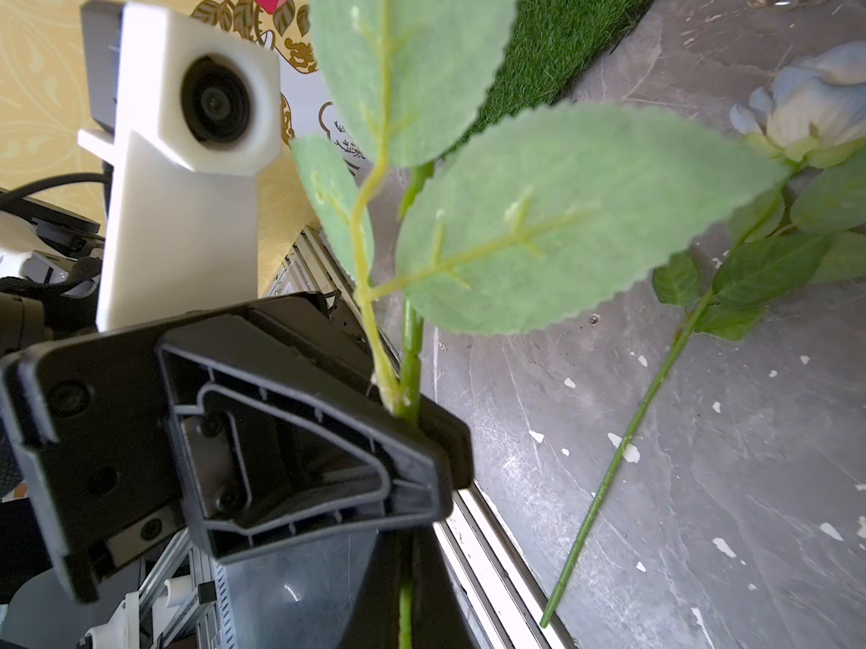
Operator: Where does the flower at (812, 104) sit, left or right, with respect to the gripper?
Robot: Right
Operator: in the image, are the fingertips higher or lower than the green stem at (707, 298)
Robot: Lower
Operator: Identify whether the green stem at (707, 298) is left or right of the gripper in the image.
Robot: Right
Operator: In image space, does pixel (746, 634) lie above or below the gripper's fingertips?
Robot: Below
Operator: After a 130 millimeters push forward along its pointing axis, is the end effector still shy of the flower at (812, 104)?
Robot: Yes
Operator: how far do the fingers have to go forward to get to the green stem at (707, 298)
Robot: 20 centimeters
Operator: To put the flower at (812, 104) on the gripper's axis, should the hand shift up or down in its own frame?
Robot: Up
